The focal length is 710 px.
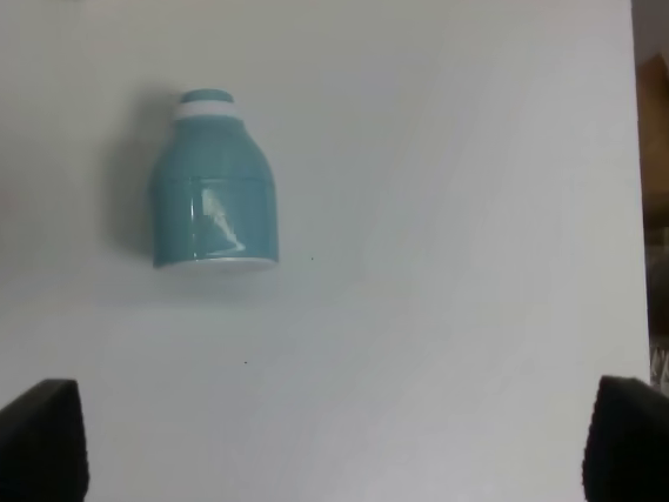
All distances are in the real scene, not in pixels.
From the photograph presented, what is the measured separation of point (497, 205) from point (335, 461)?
0.183m

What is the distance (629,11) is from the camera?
1.622 feet

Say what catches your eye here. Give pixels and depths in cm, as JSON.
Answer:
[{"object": "pencil sharpener", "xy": [214, 186], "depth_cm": 31.8}]

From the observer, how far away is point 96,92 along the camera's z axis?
16.02 inches

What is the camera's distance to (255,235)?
32.7 centimetres

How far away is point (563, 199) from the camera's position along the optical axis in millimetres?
452

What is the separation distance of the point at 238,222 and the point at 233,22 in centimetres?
17.0

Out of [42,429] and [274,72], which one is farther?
[274,72]

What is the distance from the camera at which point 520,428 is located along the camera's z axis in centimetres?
41.6

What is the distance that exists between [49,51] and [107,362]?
0.181m

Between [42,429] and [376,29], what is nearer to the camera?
[42,429]

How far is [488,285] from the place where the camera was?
0.430 metres

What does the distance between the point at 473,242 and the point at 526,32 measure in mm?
149

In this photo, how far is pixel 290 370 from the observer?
39.7 centimetres

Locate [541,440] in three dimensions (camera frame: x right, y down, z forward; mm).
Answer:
(120, 110, 417)

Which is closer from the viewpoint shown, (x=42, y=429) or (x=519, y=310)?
(x=42, y=429)

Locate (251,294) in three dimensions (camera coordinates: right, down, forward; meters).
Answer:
(-0.047, 0.025, 0.401)

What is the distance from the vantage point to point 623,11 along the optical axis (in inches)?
19.31
